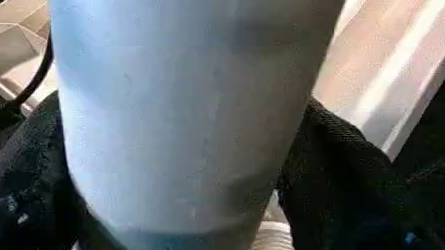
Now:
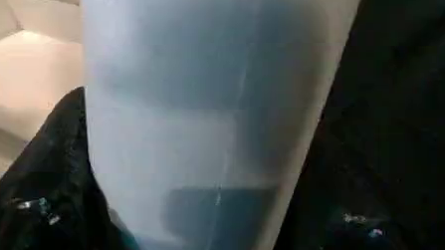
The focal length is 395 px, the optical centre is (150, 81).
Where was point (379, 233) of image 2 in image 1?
on the gripper
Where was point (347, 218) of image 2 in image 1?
on the gripper
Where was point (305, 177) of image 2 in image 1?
on the gripper
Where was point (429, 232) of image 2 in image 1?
out of view
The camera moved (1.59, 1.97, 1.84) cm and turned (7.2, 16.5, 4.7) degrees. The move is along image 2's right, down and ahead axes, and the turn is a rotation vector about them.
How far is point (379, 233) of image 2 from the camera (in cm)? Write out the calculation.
Match in image 1: it moves with the camera, so can't triangulate
Estimated depth ~ 5.7 cm
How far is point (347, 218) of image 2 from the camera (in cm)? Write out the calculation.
Match in image 1: it moves with the camera, so can't triangulate
Estimated depth ~ 6.0 cm
